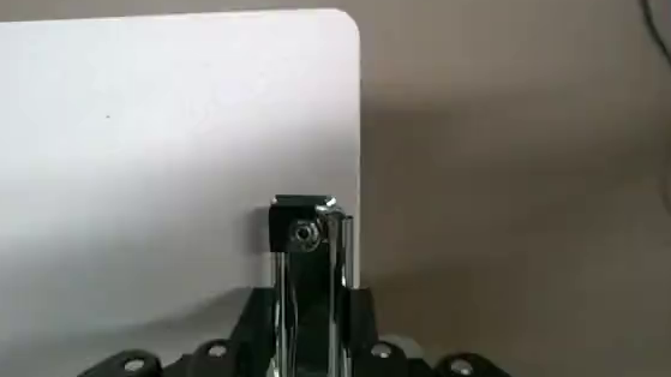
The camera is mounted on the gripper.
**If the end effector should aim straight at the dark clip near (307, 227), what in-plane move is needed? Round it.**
Left: 0 centimetres; up: 3 centimetres.

